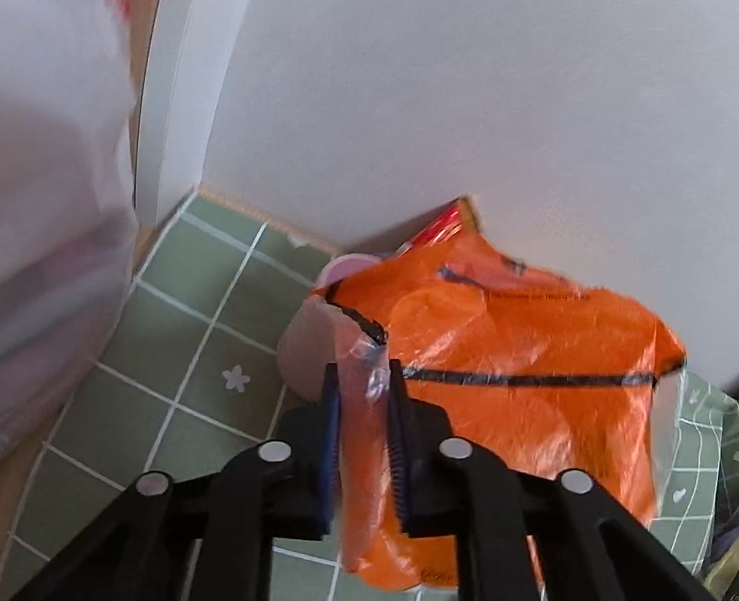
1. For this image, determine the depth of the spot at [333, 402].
around 9.8 centimetres
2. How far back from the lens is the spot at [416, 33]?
around 16.3 centimetres
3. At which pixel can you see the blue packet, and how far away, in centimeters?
no blue packet visible
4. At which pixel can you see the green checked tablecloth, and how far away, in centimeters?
[208, 335], 19.1 centimetres
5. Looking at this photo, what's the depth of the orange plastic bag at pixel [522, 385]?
around 13.8 centimetres
